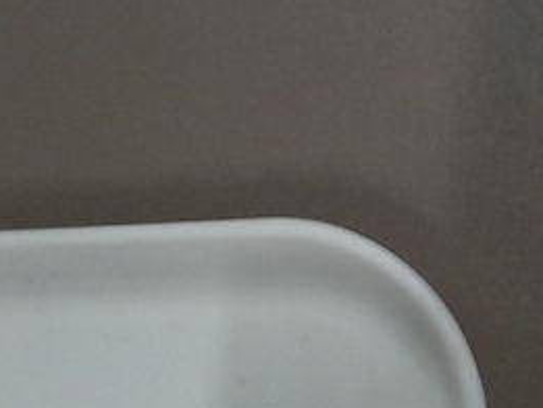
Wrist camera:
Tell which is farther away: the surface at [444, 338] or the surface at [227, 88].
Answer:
The surface at [227, 88] is the farther one.
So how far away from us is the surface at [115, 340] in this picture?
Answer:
Close to 0.181m.
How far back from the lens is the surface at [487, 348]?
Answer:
I'd say 0.160m.
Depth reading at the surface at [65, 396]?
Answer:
0.182m from the camera.
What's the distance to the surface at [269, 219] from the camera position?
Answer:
Roughly 0.176m.
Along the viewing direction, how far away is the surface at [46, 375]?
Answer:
0.184m, roughly.
